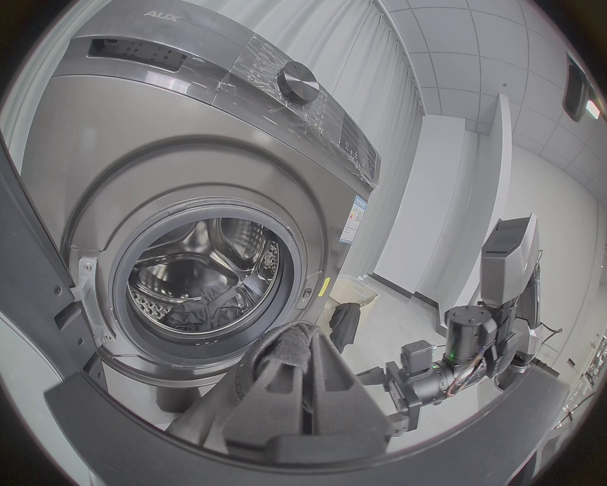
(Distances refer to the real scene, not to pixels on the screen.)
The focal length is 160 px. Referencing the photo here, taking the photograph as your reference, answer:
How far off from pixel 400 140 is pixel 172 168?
2.25 m

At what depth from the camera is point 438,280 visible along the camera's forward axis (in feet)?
6.49

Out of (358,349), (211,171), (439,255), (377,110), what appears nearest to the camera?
(211,171)

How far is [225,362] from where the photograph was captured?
282mm

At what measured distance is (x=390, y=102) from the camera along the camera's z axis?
1212mm

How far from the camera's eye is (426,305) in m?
2.01

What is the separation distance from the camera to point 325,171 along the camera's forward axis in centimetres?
25.7

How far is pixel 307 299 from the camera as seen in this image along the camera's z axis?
0.39m

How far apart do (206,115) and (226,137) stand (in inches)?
1.25

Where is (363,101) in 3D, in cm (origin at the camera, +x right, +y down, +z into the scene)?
(45.8, -109.1, 98.4)

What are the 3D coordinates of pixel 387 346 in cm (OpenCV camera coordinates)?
(57.0, 71.5, 93.6)

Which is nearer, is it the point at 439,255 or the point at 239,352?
the point at 239,352

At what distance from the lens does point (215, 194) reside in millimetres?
177

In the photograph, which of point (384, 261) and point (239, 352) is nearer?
point (239, 352)

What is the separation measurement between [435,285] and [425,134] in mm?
2353

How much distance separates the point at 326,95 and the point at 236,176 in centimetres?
19.3

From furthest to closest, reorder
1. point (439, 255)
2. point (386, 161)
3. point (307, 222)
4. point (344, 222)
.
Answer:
point (439, 255) → point (386, 161) → point (344, 222) → point (307, 222)

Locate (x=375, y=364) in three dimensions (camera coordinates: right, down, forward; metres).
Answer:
(0.406, 0.691, 0.757)

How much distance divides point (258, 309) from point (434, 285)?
2678mm

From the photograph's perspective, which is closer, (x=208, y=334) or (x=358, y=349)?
(x=208, y=334)

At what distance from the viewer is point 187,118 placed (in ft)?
0.38

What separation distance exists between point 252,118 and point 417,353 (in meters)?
0.34

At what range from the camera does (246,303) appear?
1.659ft
